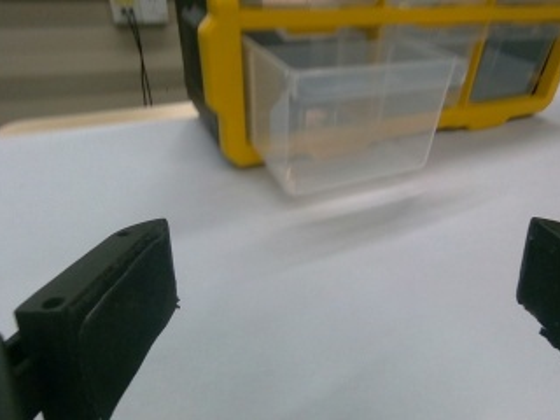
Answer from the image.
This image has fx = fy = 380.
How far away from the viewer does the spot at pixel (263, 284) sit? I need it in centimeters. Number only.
21.9
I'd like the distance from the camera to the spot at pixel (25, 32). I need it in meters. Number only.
1.278
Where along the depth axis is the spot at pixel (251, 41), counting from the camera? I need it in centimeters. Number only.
26.5
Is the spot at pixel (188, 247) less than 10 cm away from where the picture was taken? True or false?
False.
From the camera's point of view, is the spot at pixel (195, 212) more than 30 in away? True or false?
False.
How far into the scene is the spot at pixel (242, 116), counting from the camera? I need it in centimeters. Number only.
28.4
